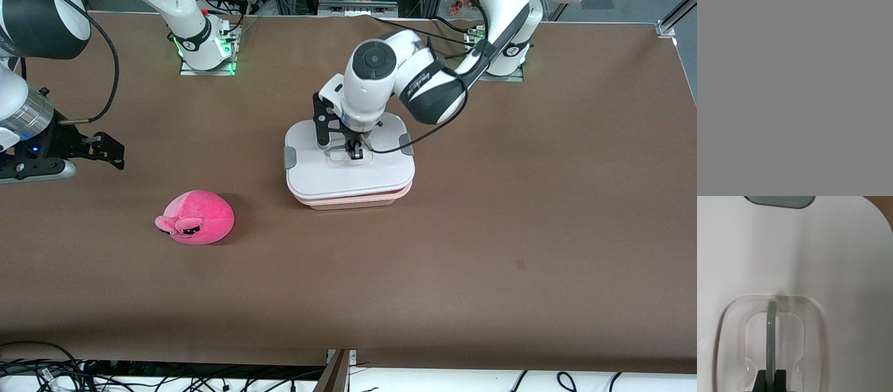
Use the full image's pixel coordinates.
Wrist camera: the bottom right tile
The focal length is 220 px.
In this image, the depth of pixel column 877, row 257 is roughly twenty-two centimetres.
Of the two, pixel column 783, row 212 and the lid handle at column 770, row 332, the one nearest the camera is the lid handle at column 770, row 332.
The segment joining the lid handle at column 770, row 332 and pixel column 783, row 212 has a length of eleven centimetres.
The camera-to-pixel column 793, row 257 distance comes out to twenty-one centimetres.
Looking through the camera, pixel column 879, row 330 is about twenty-two centimetres away.
